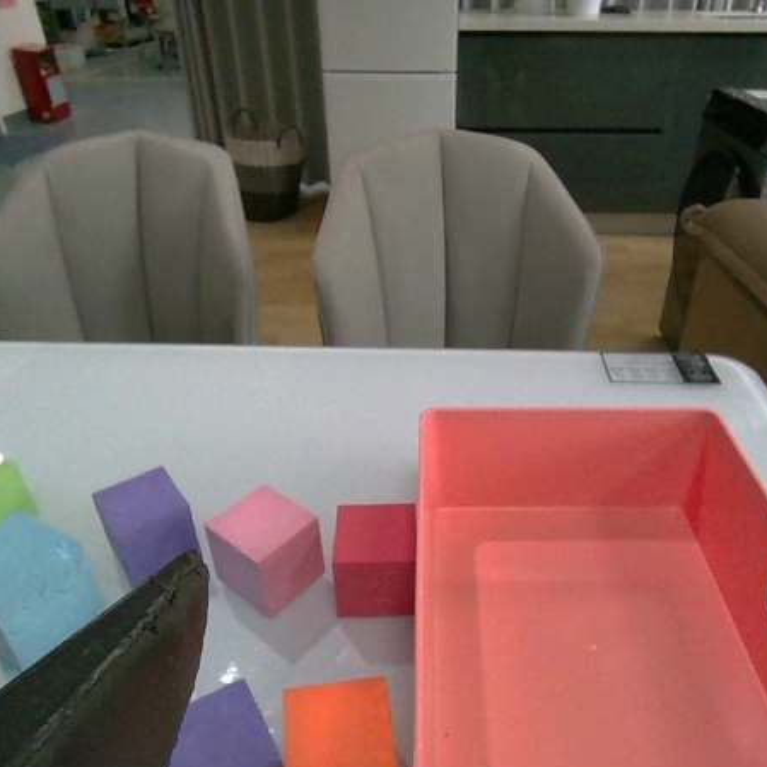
Q1. gripper to the salmon bin near (600,661) move?? left right up down fwd back
A rough figure will do.
A1. right: 11cm, down: 33cm and forward: 26cm

